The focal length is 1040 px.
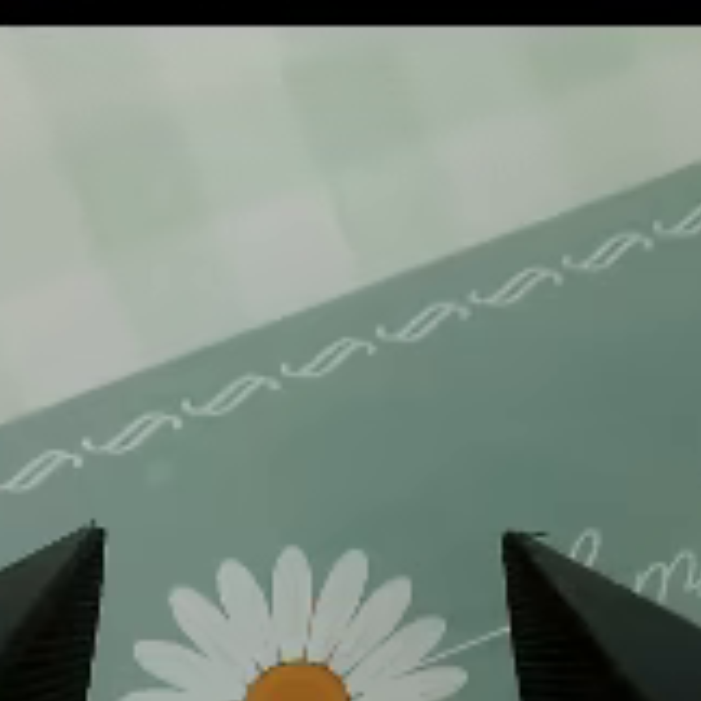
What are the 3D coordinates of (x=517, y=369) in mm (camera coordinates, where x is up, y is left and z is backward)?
(-7, -58, -365)

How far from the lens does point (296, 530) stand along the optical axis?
13.93 inches

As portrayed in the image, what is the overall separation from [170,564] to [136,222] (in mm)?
115

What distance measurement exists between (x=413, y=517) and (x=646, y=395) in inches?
3.73

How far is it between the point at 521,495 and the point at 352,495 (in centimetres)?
6.1

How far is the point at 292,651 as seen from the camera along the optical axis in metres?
0.356

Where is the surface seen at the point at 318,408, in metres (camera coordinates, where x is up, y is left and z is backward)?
(-0.020, 0.011, -0.353)

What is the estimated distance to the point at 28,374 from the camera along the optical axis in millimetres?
336

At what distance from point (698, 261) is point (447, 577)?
144mm

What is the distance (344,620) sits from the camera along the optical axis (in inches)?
14.14

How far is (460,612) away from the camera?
36.7cm

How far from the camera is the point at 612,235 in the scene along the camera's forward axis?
370 millimetres

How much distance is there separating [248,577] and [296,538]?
21 mm

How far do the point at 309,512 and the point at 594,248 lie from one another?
0.445 ft

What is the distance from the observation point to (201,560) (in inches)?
13.73

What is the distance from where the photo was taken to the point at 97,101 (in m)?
0.339

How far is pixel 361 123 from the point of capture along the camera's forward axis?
0.354 meters

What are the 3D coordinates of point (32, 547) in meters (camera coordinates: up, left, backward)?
(-0.065, 0.105, -0.338)
